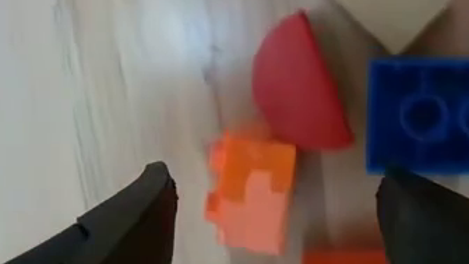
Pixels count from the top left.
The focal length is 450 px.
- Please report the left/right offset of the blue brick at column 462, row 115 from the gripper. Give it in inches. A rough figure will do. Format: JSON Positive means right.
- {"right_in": 2}
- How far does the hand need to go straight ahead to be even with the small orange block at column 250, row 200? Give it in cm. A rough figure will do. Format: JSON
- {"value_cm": 1}
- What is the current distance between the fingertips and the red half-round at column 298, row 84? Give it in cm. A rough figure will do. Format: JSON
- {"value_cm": 3}
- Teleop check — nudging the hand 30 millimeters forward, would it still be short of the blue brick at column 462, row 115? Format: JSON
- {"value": false}
